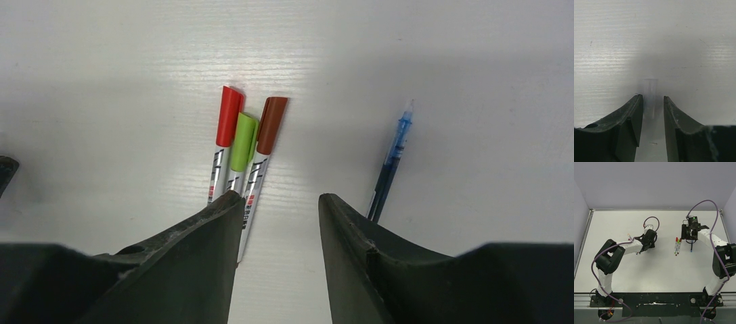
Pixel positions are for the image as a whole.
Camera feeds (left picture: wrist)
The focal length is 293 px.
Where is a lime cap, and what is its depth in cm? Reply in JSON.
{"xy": [242, 143], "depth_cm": 20.7}
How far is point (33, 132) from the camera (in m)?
0.233
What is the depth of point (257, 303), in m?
0.251
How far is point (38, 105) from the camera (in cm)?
22.6
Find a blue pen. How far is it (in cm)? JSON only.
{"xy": [388, 172], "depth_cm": 20.3}
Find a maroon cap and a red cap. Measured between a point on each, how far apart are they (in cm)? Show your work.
Maroon cap: at (272, 125), depth ~ 20.1 cm
Red cap: at (229, 116), depth ~ 20.2 cm
Offset in the image plane ~ 3.1 cm
Depth offset = 20.2 - 20.1 = 0.1 cm
Distance = sqrt(offset in the image plane**2 + depth offset**2) = sqrt(3.1**2 + 0.1**2) = 3.1 cm
